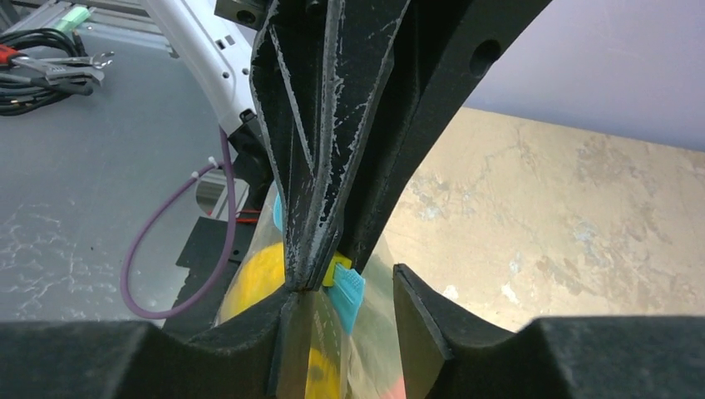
**Please verify whether the lens is less than 0.1 meters from the spot at pixel (31, 307). (Y/N)**
N

**Please verify whether the lens is less than 0.3 meters from the spot at pixel (192, 273). (Y/N)**
N

**Please verify whether the lens is less than 0.7 meters from the spot at pixel (237, 111). (Y/N)**
Y

**Please verify whether the lens is less than 0.014 meters from the spot at pixel (625, 375). (Y/N)**
N

**Please verify whether the lens is less than 0.2 meters from the spot at pixel (228, 126). (Y/N)**
N

**Please verify whether the lens is less than 0.3 meters from the spot at pixel (141, 89). (Y/N)**
N

**i need the depth for the spot at pixel (319, 199)**
0.094 meters

